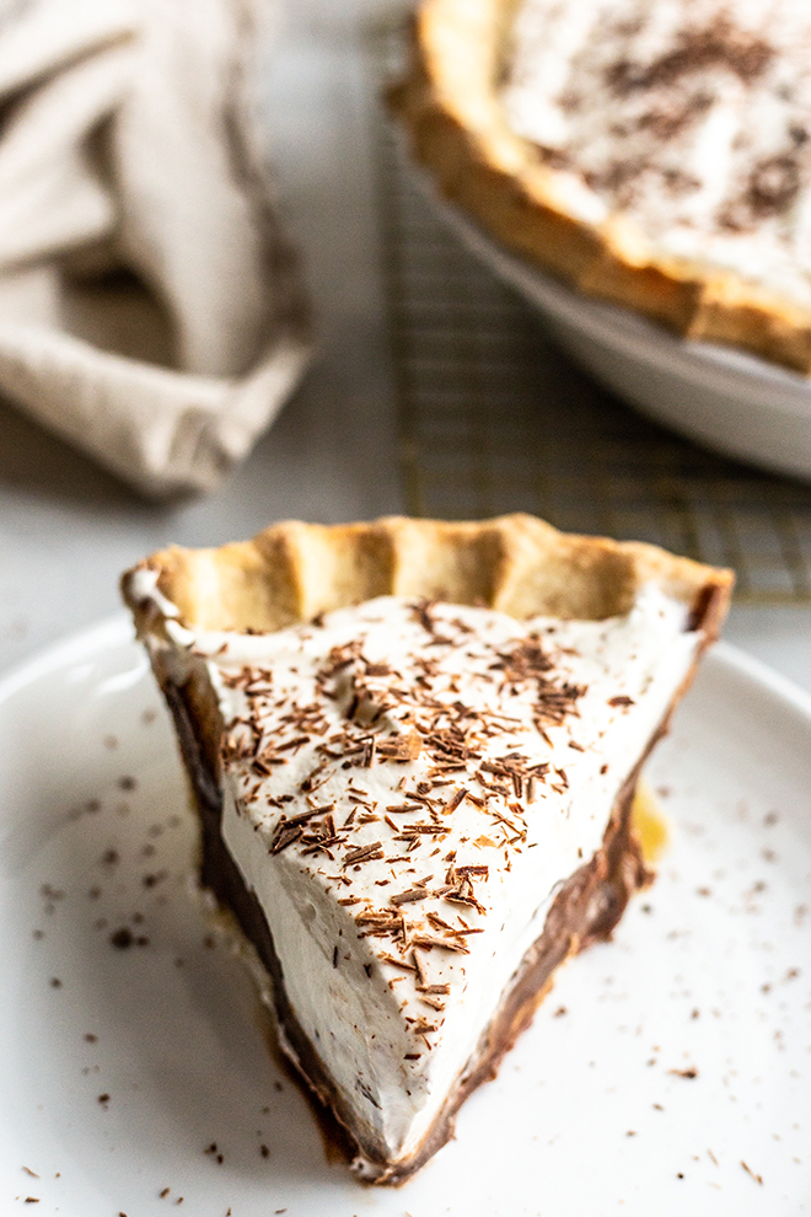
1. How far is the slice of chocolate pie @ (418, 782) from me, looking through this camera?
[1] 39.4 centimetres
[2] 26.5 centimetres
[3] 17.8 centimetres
[2] 26.5 centimetres
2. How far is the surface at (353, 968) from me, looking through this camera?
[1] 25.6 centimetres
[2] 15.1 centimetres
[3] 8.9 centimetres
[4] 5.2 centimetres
[1] 25.6 centimetres
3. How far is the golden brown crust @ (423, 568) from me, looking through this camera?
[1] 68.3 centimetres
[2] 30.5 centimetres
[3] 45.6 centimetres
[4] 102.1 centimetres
[2] 30.5 centimetres
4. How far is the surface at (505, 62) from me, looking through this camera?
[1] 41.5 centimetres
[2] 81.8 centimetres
[1] 41.5 centimetres
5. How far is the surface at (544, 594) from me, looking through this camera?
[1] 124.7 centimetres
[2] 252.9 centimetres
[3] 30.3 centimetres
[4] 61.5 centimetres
[3] 30.3 centimetres
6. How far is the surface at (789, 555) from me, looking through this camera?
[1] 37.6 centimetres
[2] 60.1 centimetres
[1] 37.6 centimetres
